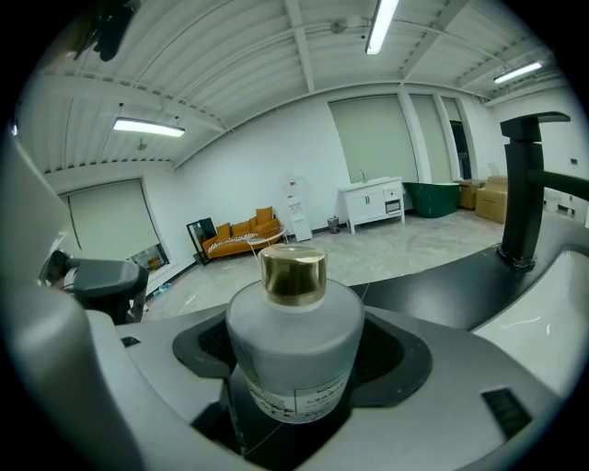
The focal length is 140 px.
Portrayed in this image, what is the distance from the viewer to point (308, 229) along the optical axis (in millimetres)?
2642

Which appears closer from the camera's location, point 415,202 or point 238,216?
point 415,202

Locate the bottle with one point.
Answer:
[292,345]

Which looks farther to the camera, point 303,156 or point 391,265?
point 303,156

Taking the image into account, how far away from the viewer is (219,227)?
3.201 metres

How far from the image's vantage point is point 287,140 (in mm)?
2391

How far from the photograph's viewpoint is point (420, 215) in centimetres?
208.2

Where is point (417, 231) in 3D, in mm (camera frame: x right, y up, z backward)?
(1795, 74, -1689)

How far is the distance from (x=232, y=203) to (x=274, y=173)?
123.5 centimetres

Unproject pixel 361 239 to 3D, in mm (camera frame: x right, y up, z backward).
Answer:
(991, -52, -2029)

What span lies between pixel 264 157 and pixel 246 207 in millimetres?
1152

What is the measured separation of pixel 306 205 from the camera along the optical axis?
2.753 meters

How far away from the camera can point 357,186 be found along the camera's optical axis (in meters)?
2.033

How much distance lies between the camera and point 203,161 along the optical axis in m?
2.778

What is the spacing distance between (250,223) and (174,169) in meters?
2.824

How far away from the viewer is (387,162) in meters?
2.278

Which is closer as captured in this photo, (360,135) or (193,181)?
(360,135)

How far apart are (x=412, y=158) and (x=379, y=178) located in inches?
36.04
